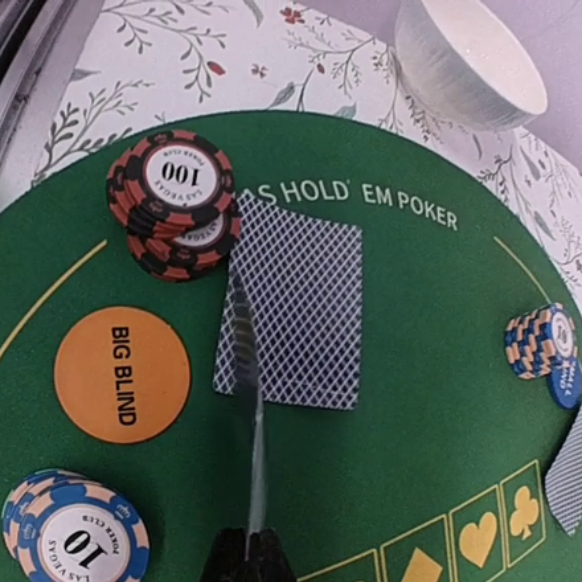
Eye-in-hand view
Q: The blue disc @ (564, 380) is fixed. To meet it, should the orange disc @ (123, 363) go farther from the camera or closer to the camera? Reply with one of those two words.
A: Farther.
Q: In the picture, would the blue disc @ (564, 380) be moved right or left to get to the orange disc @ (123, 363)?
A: Left.
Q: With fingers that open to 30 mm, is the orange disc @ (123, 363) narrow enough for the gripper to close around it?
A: No.
